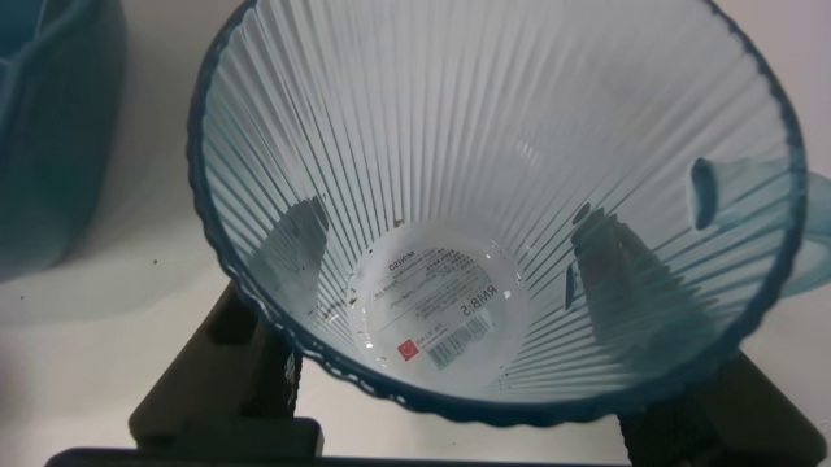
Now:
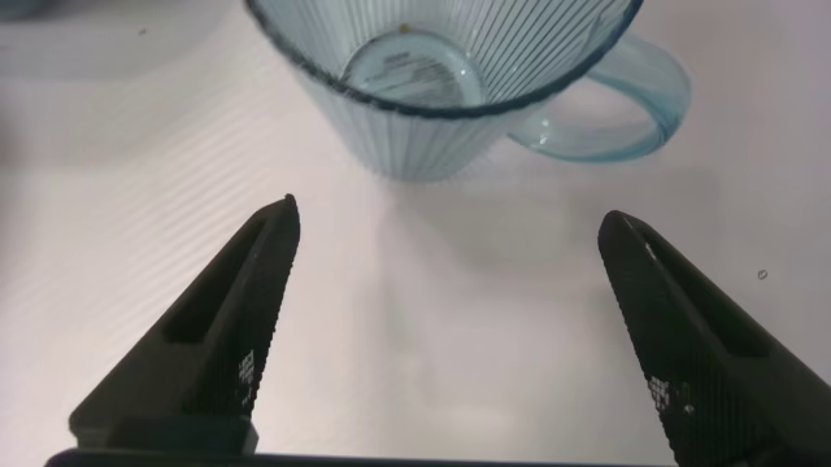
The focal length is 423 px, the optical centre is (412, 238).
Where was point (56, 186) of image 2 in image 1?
[60, 440]
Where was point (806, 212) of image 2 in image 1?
out of view
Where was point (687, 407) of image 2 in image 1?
on the gripper
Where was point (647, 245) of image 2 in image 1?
on the gripper
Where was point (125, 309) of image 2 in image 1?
out of view
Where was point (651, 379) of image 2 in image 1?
on the gripper
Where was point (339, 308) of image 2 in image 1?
out of view
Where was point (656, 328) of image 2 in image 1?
on the gripper
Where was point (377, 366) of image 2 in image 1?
out of view
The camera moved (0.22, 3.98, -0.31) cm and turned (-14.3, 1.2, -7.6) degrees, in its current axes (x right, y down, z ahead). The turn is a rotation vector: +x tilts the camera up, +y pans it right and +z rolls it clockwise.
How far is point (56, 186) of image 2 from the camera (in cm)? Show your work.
Same point in image 1: (60, 440)
Lens distortion: small
Corrected for the turn = (60, 440) rotated by (14.3, -1.2, 7.6) degrees = (54, 280)
Disparity in y = 280 - 186 = 94 px
Pixels from centre = 280 - 238 = 42 px
Depth = (focal length × move down - pixels from centre × move ahead) / disparity = (423 × 3.98 - 42 × (-0.31)) / 94 = (1683.54 - (-13.02)) / 94 = 1696.56 / 94 = 18.0 cm
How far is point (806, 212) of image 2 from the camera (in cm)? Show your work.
Same point in image 1: out of view, so can't triangulate
Depth by eye ≈ 19.9 cm
